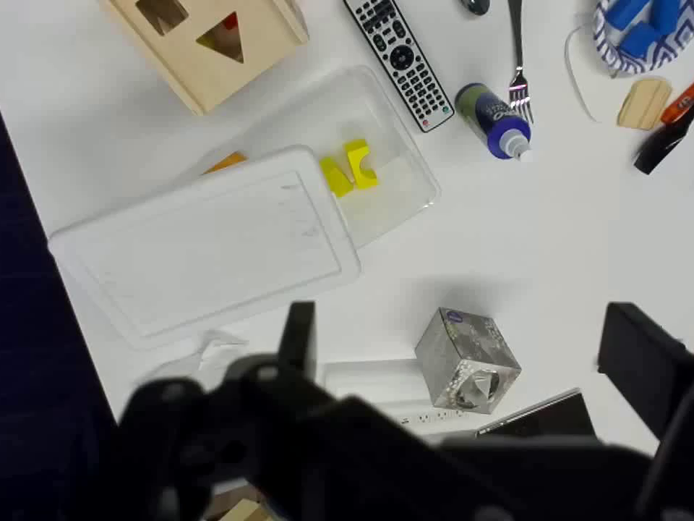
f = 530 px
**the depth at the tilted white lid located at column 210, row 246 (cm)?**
About 65.8 cm

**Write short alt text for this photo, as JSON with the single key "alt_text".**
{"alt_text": "Overhead view from a robot gripper of assorted household items spread across a white table."}

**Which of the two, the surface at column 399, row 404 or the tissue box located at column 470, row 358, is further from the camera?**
The surface at column 399, row 404

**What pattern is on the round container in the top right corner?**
It has a blue and white geometric pattern of angular, zigzag-like lines.

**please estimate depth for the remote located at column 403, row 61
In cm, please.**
About 66.0 cm

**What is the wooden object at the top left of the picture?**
It is a light wooden box with shaped holes cut in it, like a shape-sorter toy.

